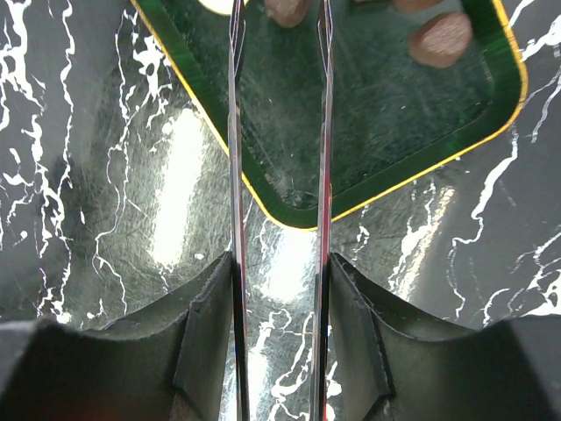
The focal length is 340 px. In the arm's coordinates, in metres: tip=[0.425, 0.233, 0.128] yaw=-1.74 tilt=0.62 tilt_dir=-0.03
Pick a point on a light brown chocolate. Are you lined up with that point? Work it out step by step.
Light brown chocolate: pixel (439, 43)
Where the gripper would land if it went straight down: (295, 201)
Offset right in the image: about 0.087 m
Offset up in the image: about 0.103 m
Image right, in the arm's axes = (cos(yaw), sin(yaw)) = (cos(-1.74), sin(-1.74)) = (-0.168, -0.986)
Image up, in the arm's axes = (-sin(yaw), cos(yaw)) = (0.986, -0.168)
Move = offset right * image right + offset up * image up = 0.087 * (-0.168, -0.986) + 0.103 * (0.986, -0.168) = (0.087, -0.103) m
New position = tip + move = (0.425, 0.233) + (0.087, -0.103) = (0.512, 0.130) m
Distance to move = sqrt(0.087^2 + (-0.103)^2) = 0.135 m
Lined up (within 0.02 m)? 0.135 >= 0.02, so no
